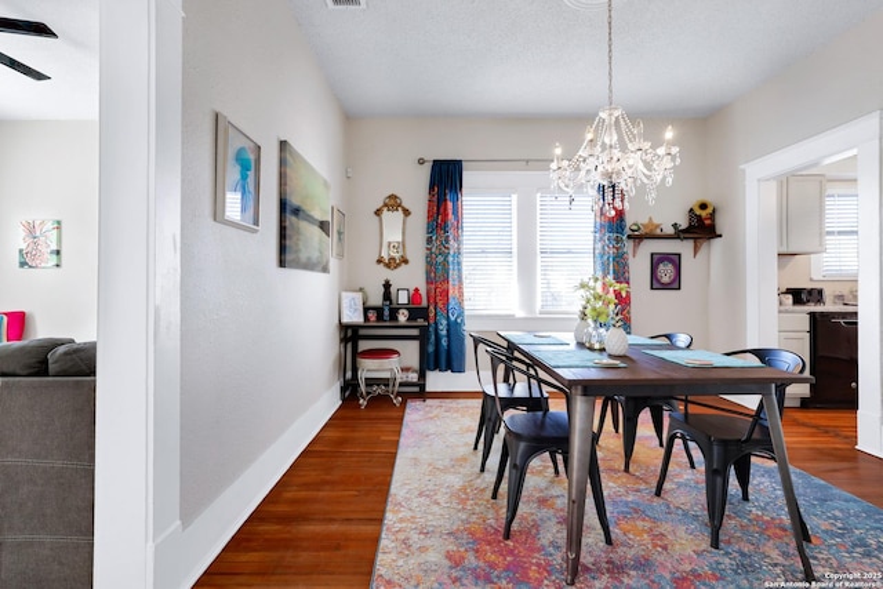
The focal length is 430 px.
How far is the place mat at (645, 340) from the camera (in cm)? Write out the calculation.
Endpoints: (627, 337), (668, 344)
Physical size ≈ 28.7 cm
Apparent size = √((668 - 627)² + (344 - 337)²) = 42 px
Distance from the camera = focal length · physical size / apparent size = 430 · 28.7 / 42 = 293.8 cm
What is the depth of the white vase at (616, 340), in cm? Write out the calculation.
Endpoints: (616, 326), (616, 356)
Physical size ≈ 16.5 cm
Apparent size = 356 - 326 = 30 px
Distance from the camera = focal length · physical size / apparent size = 430 · 16.5 / 30 = 236.5 cm
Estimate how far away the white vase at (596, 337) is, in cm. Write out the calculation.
Endpoints: (595, 322), (595, 350)
Physical size ≈ 17.1 cm
Apparent size = 350 - 322 = 28 px
Distance from the camera = focal length · physical size / apparent size = 430 · 17.1 / 28 = 262.6 cm
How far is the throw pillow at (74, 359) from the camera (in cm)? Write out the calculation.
Endpoints: (47, 359), (96, 359)
Physical size ≈ 17.5 cm
Apparent size = 96 - 47 = 49 px
Distance from the camera = focal length · physical size / apparent size = 430 · 17.5 / 49 = 153.6 cm
